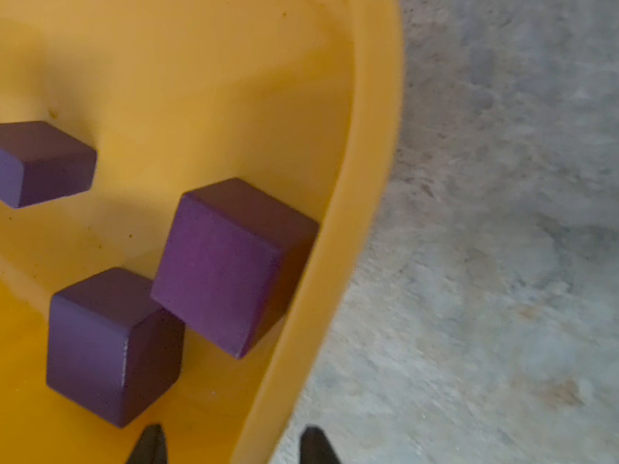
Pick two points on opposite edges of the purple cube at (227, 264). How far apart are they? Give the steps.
True size ≈ 3.6 cm
Endpoints: (192, 328), (267, 195)
Size in the image = √((267 - 192)² + (328 - 195)²) = 153 px
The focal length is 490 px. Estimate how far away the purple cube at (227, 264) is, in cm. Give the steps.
Distance = focal length · true size / size in the image = 490 · 3.6 / 153 = 11.5 cm
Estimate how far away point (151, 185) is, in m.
0.155
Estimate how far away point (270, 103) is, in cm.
13.3
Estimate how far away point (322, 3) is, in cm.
12.4
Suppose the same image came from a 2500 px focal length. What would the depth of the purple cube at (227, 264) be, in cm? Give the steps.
Distance = focal length · true size / size in the image = 2500 · 3.6 / 153 = 58.8 cm
